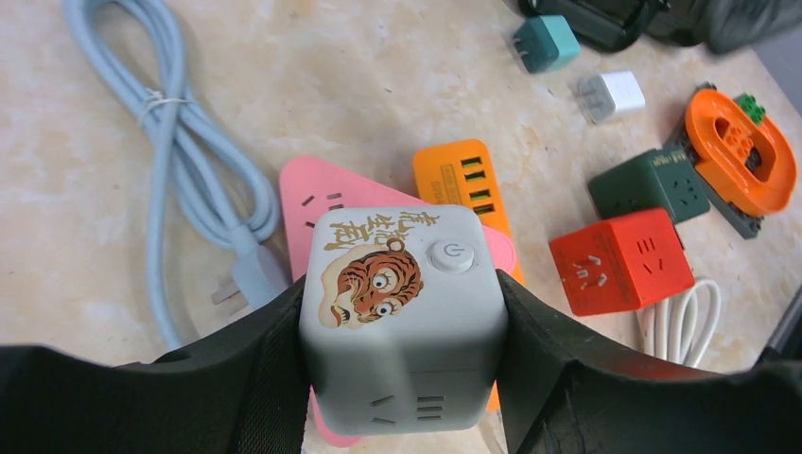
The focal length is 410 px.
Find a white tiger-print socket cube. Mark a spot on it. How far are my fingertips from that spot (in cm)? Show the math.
Where the fingertips would meet: pixel (407, 280), depth ~ 14.9 cm
White tiger-print socket cube: pixel (405, 311), depth ~ 10.6 cm
Ahead = object depth - fingertip depth = 10.6 - 14.9 = -4.3 cm
Right of the fingertips ~ -0.1 cm
Down from the fingertips ~ 0.2 cm
Straight-line distance = sqrt(ahead**2 + right**2 + down**2) = sqrt((-4.3)**2 + (-0.1)**2 + 0.2**2) = 4.3 cm
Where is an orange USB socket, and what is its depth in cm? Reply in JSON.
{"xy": [455, 175], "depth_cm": 25.3}
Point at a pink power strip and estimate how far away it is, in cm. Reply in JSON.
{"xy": [322, 188], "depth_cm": 22.0}
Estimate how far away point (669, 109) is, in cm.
42.3
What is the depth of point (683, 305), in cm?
30.4
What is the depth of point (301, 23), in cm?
28.8
